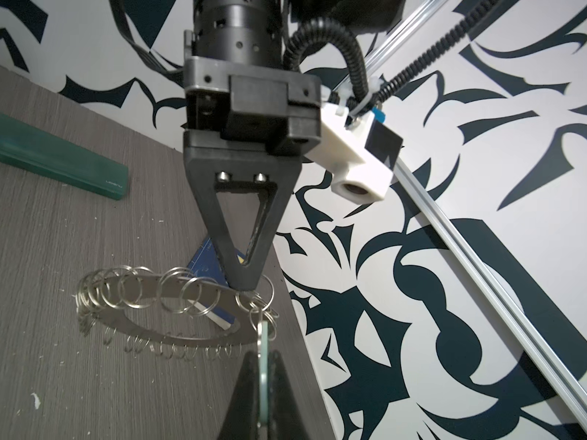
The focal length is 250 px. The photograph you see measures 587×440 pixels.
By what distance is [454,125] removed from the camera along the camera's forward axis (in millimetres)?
602

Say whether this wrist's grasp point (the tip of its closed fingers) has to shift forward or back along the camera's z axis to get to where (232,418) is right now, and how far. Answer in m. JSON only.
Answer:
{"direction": "back", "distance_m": 0.029}

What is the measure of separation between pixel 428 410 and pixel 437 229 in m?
0.33

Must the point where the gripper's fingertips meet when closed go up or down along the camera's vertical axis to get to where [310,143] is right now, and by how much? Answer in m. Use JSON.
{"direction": "up", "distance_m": 0.088}

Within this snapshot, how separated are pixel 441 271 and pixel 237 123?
1.871 ft

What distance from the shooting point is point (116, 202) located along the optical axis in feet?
1.39

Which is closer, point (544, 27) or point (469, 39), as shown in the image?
point (544, 27)

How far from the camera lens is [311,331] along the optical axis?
2.248 ft

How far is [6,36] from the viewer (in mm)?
403

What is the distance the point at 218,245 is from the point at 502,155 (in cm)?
61.5

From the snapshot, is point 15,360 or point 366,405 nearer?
point 15,360

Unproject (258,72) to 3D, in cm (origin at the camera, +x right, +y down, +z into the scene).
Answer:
(-1.7, -6.3, 11.2)

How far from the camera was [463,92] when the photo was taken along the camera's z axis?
0.61 meters

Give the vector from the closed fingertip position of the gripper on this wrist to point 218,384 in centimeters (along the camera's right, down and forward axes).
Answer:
(-11.6, 20.9, 30.9)

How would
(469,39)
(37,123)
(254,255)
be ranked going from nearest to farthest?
(254,255)
(37,123)
(469,39)

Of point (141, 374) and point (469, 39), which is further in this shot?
point (469, 39)

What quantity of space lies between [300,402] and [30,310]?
0.50 metres

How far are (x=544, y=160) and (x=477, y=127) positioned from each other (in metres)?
0.12

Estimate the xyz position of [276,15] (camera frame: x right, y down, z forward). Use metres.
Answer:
(-0.011, -0.114, 0.148)

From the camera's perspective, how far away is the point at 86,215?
1.211 ft

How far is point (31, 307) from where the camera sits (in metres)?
0.26

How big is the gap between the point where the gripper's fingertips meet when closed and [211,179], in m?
0.09

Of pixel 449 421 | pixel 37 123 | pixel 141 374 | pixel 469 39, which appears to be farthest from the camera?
pixel 469 39

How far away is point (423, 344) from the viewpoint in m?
0.55

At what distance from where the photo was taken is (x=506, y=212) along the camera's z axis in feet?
1.70

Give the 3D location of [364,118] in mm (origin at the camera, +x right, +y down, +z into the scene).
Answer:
(47, -65, 178)

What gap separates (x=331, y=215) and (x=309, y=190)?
117 millimetres
